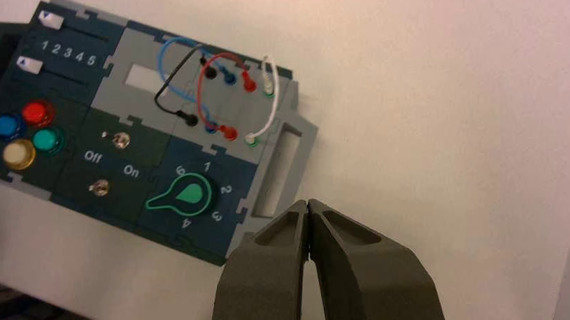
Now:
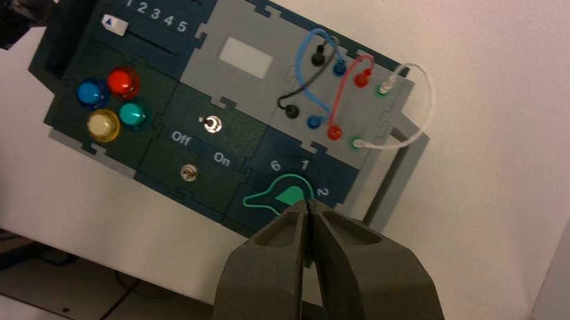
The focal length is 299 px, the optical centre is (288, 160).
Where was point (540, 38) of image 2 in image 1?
[512, 96]
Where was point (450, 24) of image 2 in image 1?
[431, 84]
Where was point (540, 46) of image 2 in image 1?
[514, 103]
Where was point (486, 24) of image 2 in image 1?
[464, 84]
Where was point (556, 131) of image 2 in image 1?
[539, 180]
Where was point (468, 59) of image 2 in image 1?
[450, 114]
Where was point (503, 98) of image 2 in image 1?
[486, 149]
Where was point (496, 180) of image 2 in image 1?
[487, 228]
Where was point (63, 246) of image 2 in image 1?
[53, 299]
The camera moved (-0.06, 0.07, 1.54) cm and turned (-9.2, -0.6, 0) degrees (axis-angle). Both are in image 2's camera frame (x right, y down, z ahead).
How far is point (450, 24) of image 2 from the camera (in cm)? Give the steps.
Same point in image 1: (431, 84)
Lens distortion: small
Without the rotation = (431, 84) rotated by (9.2, 0.6, 0) degrees = (443, 30)
Shift in x = 443 - 450 = -7 px, too small to triangulate
Depth by eye ≈ 35.8 cm
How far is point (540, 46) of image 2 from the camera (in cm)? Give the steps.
Same point in image 1: (514, 103)
Lens distortion: small
Without the rotation = (514, 103) rotated by (9.2, 0.6, 0) degrees = (529, 51)
Shift in x = 529 - 540 = -11 px
Pixels from centre = 529 - 288 = 241 px
Depth = (focal length · move right - pixels from centre · move ahead) / shift = (299 · (-0.06) - 241 · 1.54) / (-11) = (-17.94 - 371.14) / (-11) = -389.08 / (-11) = 35.4 cm
